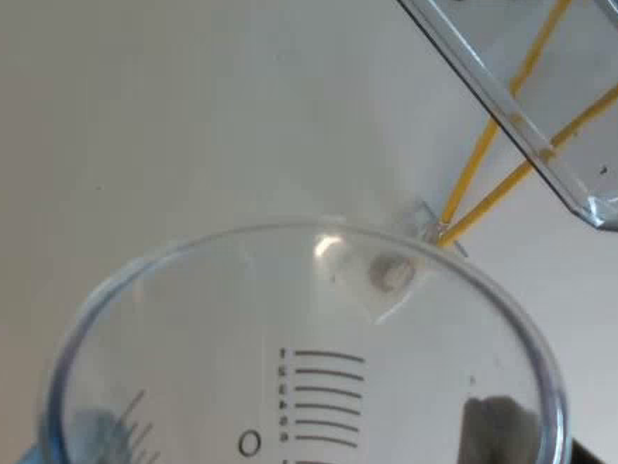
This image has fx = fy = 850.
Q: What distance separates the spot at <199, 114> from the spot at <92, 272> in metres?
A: 0.169 m
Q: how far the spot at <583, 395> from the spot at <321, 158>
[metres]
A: 0.350 m
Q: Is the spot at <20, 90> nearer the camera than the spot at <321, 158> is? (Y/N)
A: Y
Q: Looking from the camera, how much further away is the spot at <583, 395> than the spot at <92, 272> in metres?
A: 0.146 m
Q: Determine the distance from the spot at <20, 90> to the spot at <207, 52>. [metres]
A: 0.161 m
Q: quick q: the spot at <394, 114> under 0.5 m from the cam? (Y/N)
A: N
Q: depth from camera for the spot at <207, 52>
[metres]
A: 0.749 m
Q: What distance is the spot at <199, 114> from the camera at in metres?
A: 0.757 m
